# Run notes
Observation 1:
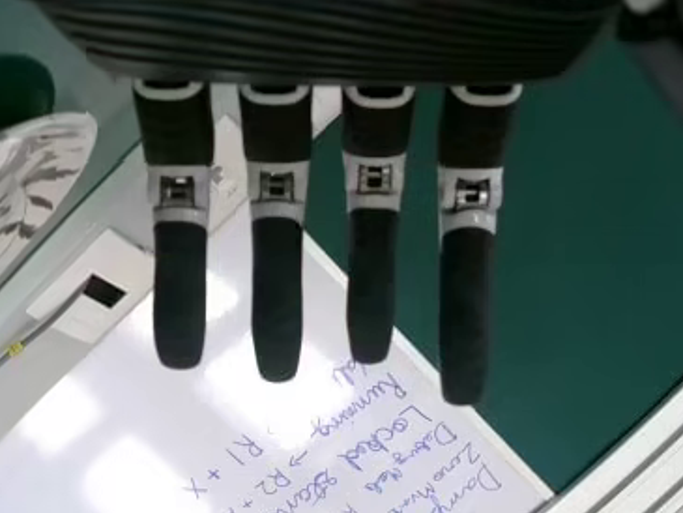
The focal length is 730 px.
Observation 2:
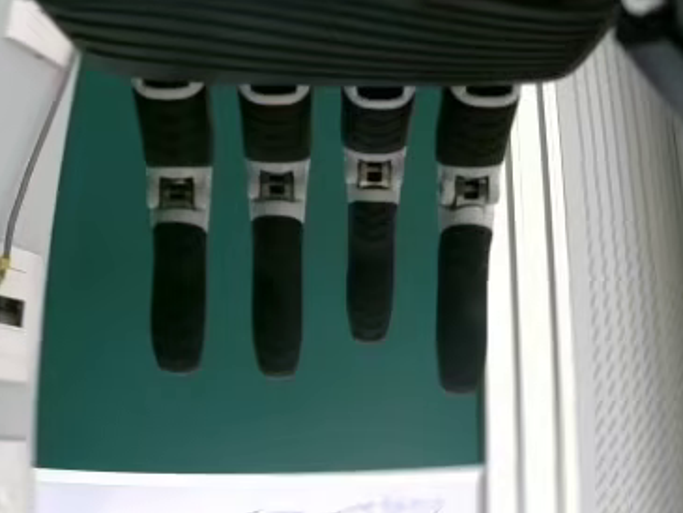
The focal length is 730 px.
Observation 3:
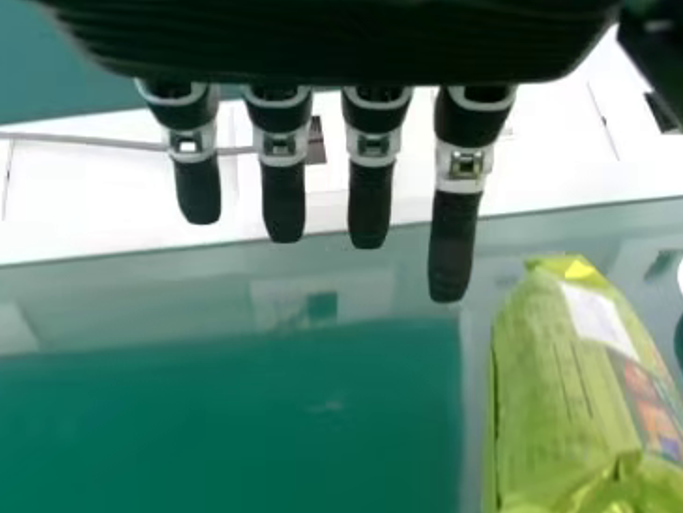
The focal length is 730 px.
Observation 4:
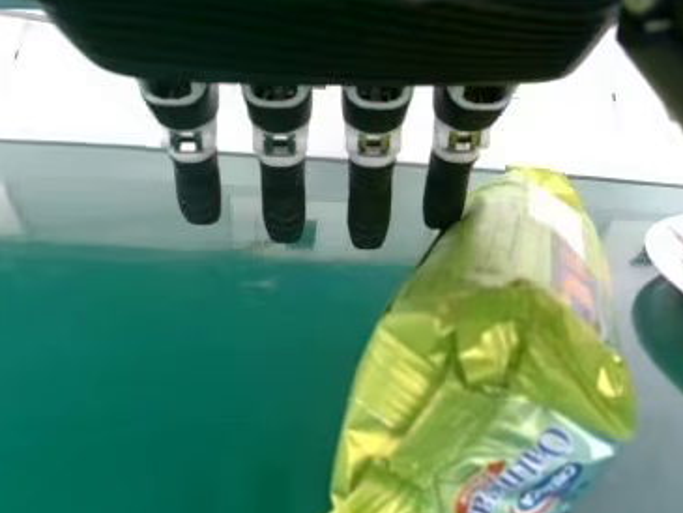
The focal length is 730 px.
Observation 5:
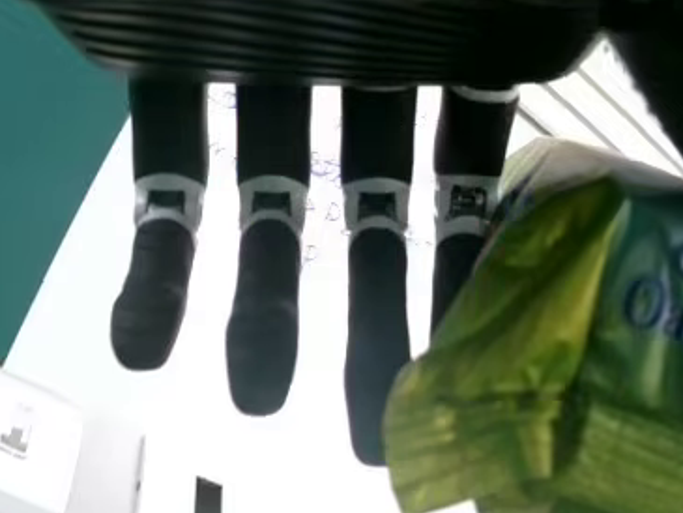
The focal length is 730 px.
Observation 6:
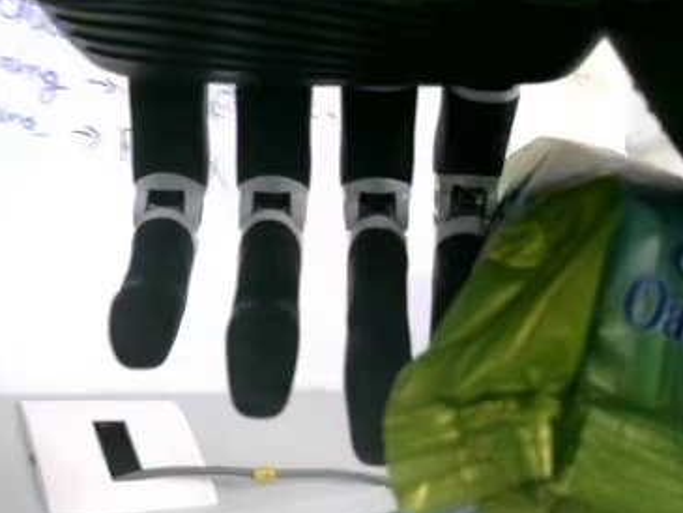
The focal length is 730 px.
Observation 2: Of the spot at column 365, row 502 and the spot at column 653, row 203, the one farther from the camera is the spot at column 653, row 203.
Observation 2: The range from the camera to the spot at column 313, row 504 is 645 mm.
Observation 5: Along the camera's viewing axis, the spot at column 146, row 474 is 452 mm out.
